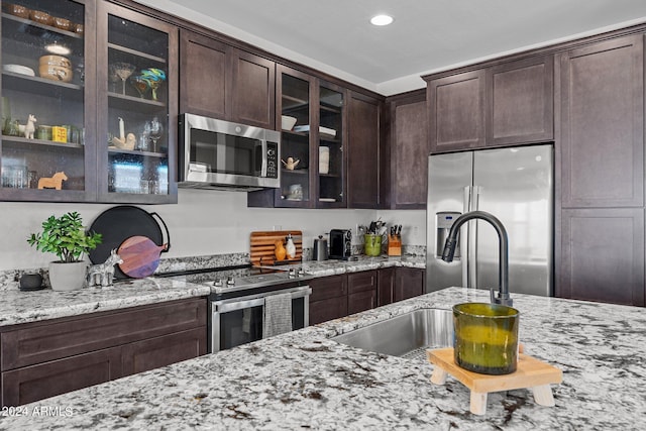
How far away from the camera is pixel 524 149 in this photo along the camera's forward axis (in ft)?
10.5

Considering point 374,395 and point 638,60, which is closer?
point 374,395

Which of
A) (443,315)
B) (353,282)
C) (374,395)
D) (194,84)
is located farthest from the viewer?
(353,282)

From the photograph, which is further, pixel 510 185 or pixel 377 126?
pixel 377 126

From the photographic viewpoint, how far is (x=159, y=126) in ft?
8.73

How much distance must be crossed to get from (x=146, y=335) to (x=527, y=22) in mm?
3238

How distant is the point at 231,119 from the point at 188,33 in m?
0.60

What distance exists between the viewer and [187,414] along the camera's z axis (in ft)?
2.65

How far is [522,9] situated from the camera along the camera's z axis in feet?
9.52

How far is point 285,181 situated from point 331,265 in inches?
30.6

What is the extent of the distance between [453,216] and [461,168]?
40 cm

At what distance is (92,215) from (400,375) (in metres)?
2.30

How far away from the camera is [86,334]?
1937 mm

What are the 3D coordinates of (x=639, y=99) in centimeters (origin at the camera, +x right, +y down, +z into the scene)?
(206, -75, 280)

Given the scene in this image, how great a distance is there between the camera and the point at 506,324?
82 cm

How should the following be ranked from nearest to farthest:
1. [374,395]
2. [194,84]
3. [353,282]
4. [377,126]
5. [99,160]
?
[374,395] < [99,160] < [194,84] < [353,282] < [377,126]

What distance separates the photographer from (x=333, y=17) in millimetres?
3039

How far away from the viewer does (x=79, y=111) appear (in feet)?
7.55

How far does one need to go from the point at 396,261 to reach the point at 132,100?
99.1 inches

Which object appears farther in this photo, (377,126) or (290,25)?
(377,126)

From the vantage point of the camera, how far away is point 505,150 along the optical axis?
327 centimetres

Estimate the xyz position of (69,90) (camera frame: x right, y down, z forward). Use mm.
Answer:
(-1338, -660, 2270)

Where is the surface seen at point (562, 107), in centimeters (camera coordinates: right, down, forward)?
(172, -77, 309)
